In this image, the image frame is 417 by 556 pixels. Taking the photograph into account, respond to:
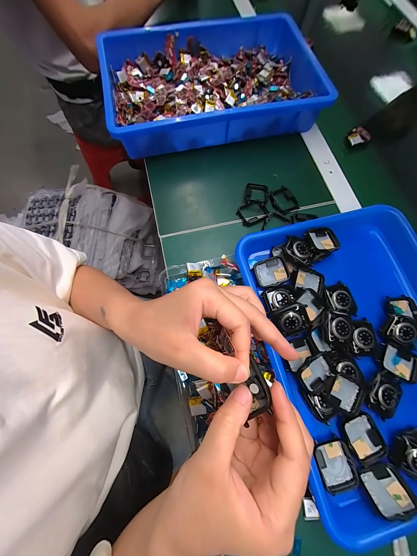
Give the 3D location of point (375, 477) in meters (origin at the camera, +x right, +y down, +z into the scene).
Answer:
(0.175, 0.209, 0.213)

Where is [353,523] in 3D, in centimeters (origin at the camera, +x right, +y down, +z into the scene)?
(13.8, 23.4, 19.4)

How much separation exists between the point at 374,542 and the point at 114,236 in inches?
32.79

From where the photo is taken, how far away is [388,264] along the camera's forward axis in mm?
284

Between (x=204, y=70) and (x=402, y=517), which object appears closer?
(x=402, y=517)

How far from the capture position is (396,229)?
10.90 inches

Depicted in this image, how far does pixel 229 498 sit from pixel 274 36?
668 millimetres

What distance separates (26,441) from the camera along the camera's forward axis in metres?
0.156

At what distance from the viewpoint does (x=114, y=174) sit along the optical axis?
4.007 ft

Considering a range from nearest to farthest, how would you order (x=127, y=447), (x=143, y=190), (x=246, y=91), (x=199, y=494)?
(x=199, y=494) < (x=127, y=447) < (x=246, y=91) < (x=143, y=190)

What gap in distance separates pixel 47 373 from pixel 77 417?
6.0cm

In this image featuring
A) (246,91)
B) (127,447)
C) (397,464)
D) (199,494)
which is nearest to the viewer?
(199,494)

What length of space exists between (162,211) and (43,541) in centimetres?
36.0

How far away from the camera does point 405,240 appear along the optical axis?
0.907ft

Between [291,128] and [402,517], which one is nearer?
[402,517]

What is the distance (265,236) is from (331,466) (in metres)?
0.267

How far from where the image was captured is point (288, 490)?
11.9cm

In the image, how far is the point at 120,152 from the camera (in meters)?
0.889

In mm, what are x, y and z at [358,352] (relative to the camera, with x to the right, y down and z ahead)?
(181, 90, 246)

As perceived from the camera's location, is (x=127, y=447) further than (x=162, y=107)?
No

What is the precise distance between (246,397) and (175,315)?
0.078 meters

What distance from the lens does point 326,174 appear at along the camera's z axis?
357 millimetres

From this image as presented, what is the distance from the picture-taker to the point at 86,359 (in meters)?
0.219
